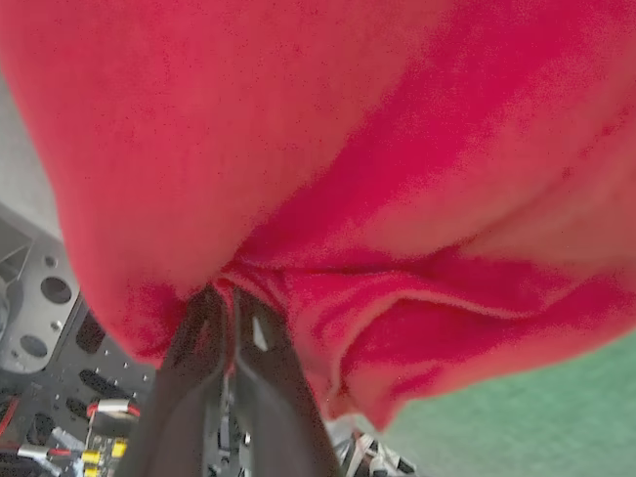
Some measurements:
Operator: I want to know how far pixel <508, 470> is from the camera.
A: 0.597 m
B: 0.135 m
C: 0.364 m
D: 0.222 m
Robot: B: 0.135 m
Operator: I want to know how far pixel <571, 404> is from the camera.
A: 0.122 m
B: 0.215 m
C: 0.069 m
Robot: A: 0.122 m
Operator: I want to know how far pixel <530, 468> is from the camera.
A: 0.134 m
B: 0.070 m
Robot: A: 0.134 m
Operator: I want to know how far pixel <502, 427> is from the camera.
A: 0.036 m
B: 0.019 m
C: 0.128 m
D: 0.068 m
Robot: C: 0.128 m
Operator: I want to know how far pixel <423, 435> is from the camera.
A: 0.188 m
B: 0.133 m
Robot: B: 0.133 m
